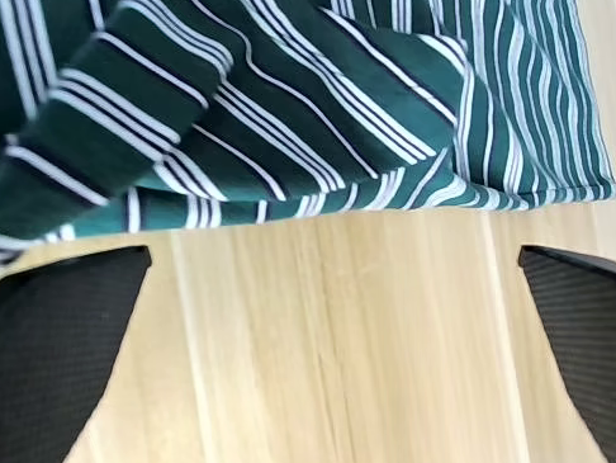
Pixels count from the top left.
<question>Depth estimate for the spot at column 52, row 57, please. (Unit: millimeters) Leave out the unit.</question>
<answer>117</answer>
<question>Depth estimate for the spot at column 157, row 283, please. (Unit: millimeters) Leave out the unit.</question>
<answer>145</answer>
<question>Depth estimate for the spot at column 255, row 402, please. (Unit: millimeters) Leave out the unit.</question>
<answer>165</answer>
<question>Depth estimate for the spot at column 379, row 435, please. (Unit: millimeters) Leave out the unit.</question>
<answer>199</answer>
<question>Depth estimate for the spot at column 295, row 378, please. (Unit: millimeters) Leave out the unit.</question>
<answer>176</answer>
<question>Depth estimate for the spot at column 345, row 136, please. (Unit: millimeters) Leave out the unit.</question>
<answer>162</answer>
